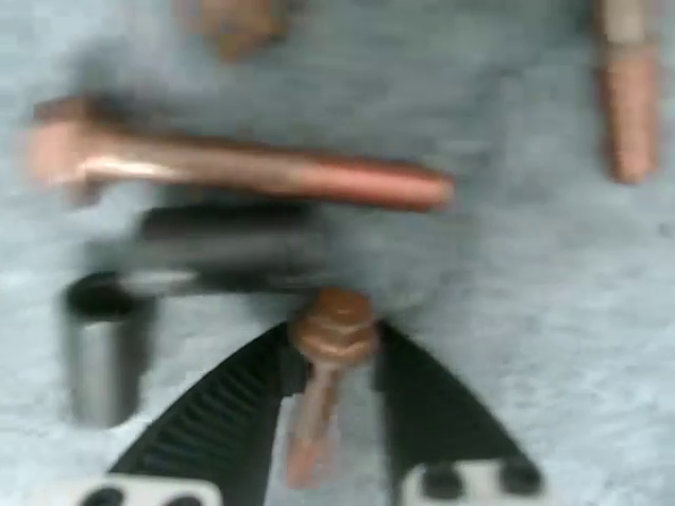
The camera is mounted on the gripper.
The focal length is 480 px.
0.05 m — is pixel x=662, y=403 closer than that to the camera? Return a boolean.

False

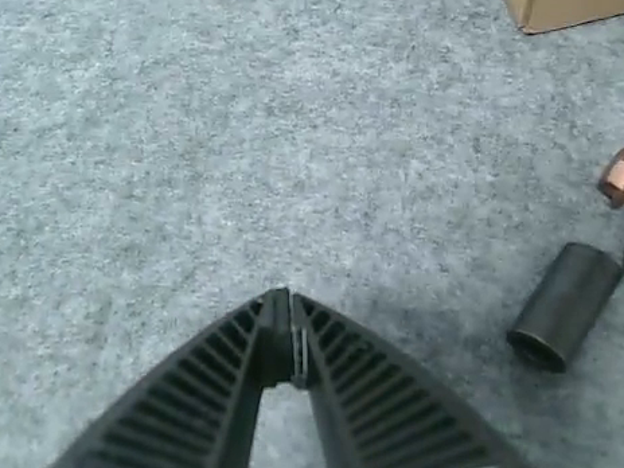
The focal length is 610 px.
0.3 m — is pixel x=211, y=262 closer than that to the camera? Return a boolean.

True

